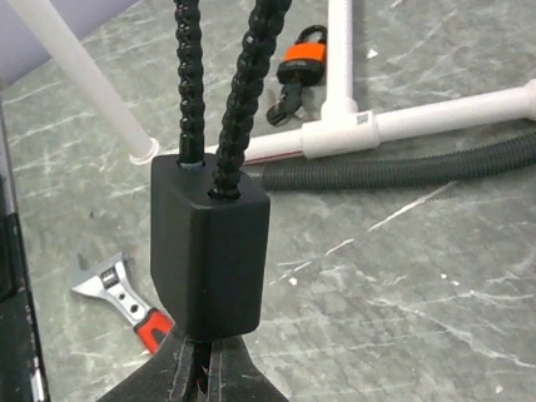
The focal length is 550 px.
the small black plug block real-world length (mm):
41
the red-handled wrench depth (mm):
540
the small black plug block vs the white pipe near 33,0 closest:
small black plug block
